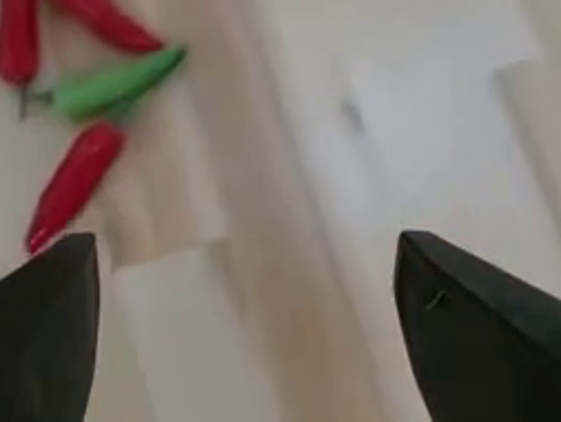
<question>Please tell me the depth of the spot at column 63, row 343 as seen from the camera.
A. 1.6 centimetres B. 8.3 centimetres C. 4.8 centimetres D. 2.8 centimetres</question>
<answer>B</answer>
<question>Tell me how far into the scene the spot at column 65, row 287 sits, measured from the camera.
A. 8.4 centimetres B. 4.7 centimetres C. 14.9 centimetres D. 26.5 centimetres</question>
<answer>A</answer>
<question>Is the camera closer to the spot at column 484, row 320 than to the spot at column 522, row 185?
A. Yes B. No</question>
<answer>A</answer>
